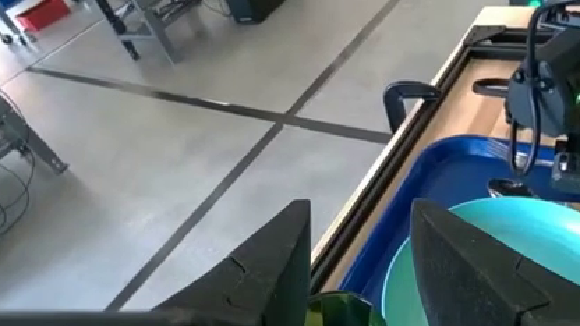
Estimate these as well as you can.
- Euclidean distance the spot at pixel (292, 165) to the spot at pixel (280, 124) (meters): 0.4
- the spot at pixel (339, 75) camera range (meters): 2.6
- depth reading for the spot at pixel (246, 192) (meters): 2.2
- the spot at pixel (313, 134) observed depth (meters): 2.3
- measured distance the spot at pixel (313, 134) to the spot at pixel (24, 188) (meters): 1.9
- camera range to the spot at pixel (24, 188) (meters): 2.9
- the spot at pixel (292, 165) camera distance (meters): 2.2
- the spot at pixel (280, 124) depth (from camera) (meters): 2.5
